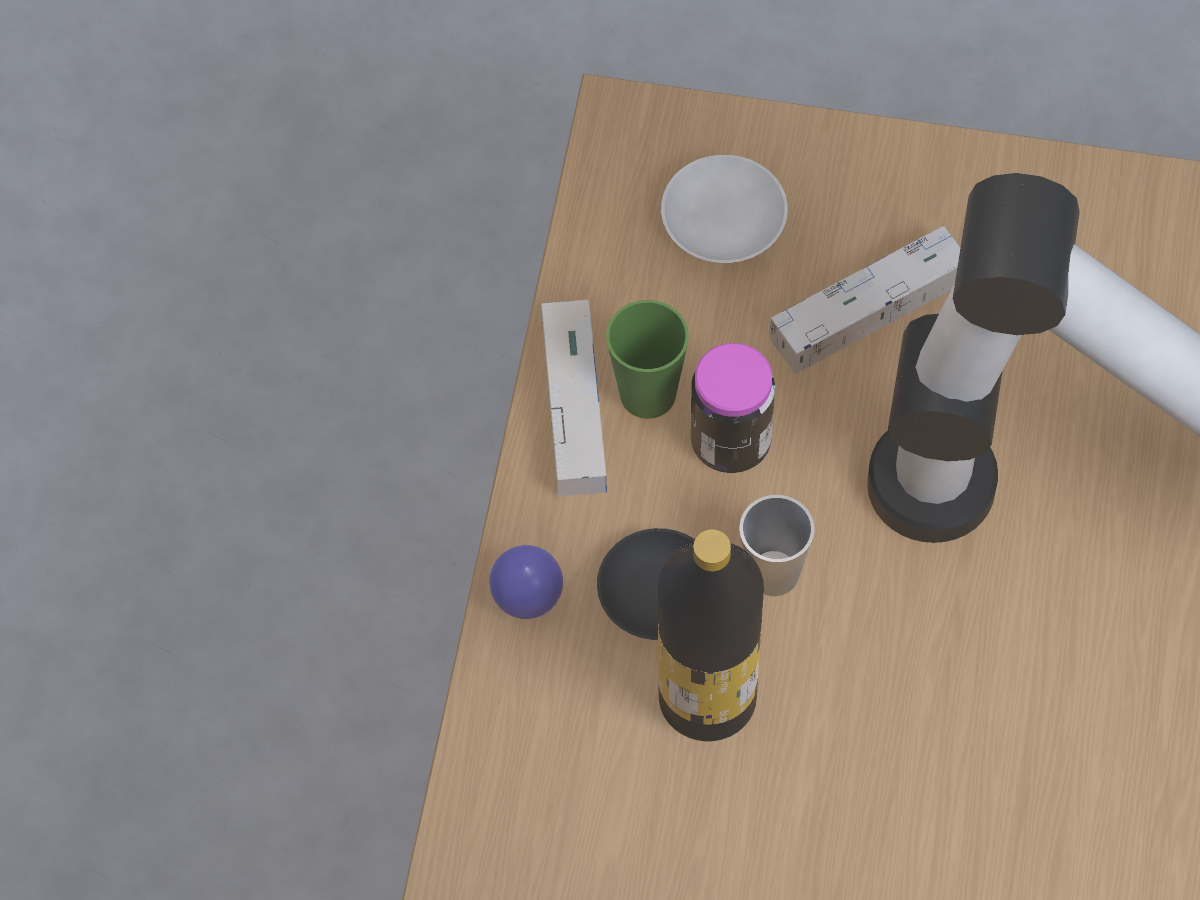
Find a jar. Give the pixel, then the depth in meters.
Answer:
[732,408], 2.887 meters

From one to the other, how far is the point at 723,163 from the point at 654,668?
0.53m

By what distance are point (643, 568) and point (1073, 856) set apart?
0.47 m

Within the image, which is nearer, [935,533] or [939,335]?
[939,335]

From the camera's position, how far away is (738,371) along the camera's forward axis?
2.90 metres

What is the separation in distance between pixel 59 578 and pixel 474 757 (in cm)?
112.1

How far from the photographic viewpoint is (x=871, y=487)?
295.5cm

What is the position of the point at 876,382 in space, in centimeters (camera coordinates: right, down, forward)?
(25.9, -6.3, 303.7)

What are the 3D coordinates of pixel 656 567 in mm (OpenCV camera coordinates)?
(51, 107, 2950)

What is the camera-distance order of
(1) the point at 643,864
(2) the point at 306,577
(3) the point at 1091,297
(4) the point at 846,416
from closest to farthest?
1. (3) the point at 1091,297
2. (1) the point at 643,864
3. (4) the point at 846,416
4. (2) the point at 306,577

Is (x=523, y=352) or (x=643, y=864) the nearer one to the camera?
(x=643, y=864)

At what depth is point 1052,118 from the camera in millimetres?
4122

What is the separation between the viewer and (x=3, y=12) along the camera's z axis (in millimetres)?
4226

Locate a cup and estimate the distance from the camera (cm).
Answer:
[777,540], 293.9 cm

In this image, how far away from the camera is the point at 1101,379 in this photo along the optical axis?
303.5cm

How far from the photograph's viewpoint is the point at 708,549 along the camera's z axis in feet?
8.59

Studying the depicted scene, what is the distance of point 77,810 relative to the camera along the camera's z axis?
3.72 metres

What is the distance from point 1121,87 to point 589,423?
1412 millimetres

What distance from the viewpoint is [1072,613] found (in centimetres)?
292.6
